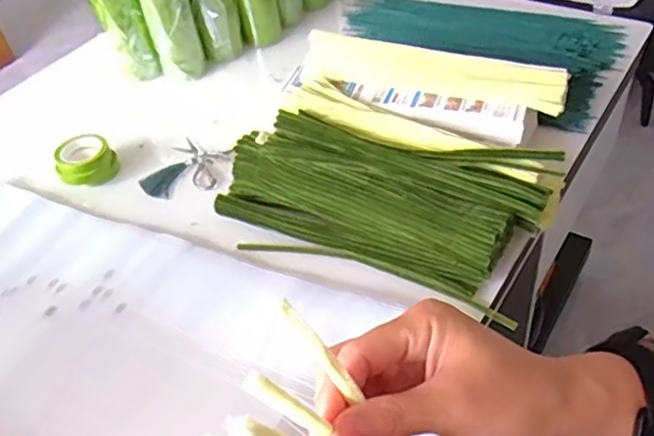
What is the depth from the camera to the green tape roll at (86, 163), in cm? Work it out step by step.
Opposite edges: (53, 160), (119, 160)
Physical size across the view ~ 7.7 cm
Apparent size = 119 - 53 = 66 px
Focal length ~ 640 px
Distance from the camera = focal length * physical size / apparent size = 640 * 7.7 / 66 = 74.7 cm
